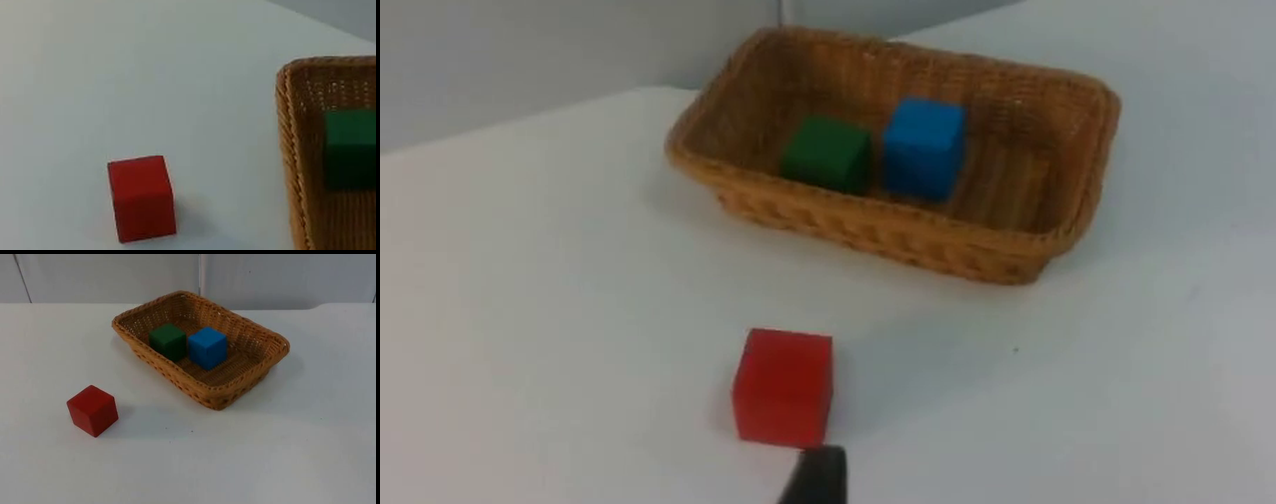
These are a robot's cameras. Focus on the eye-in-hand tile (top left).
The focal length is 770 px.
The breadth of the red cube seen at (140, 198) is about 0.05 m.
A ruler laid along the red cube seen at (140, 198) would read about 0.07 m.
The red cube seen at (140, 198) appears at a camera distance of 0.62 m.
